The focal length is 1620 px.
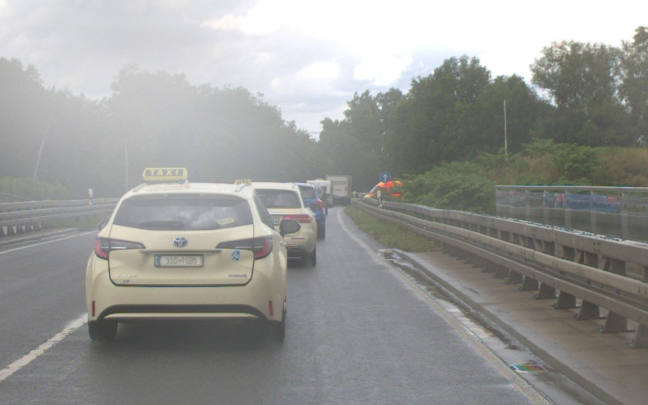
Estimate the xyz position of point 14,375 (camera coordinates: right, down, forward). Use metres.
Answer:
(-2.34, 1.30, 12.19)

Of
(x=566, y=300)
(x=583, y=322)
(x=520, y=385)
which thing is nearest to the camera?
(x=520, y=385)

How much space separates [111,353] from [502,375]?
3.42 meters

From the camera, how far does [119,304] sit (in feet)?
44.2

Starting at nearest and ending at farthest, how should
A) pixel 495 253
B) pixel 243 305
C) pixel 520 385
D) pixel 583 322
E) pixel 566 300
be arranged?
pixel 520 385 < pixel 243 305 < pixel 583 322 < pixel 566 300 < pixel 495 253

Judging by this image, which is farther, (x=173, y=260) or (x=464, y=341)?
(x=464, y=341)

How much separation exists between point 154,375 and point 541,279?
7.70 metres

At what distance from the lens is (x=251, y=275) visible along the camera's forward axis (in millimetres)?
13489

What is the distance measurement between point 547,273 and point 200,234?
5.12 m

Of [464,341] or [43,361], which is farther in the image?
[464,341]

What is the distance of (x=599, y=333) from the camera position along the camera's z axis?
48.2 ft

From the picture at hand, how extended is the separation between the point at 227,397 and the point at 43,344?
12.7ft

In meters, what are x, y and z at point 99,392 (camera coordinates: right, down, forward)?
(-1.58, 1.33, 11.36)

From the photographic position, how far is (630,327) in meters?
14.5

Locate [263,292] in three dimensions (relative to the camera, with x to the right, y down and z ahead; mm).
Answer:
(-506, 749, 13487)

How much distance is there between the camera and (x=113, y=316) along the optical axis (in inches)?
539

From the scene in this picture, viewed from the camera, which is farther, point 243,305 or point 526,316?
point 526,316

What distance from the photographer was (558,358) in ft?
43.4

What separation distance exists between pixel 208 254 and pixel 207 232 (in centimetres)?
19

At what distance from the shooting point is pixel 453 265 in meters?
26.8

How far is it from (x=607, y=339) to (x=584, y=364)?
1838mm

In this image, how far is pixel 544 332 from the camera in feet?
49.0

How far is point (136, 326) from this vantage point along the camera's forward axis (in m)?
13.6
